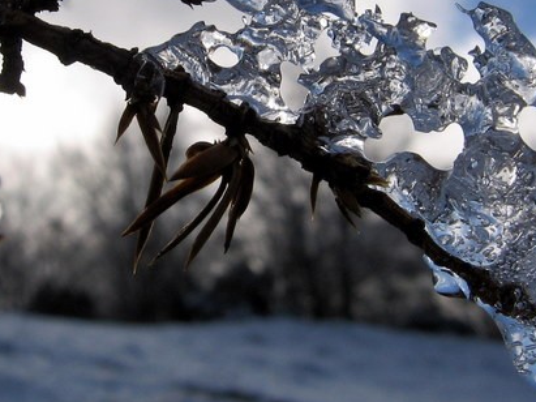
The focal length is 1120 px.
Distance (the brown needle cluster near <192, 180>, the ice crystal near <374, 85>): 2.0 cm
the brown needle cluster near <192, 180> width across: 1.4 cm
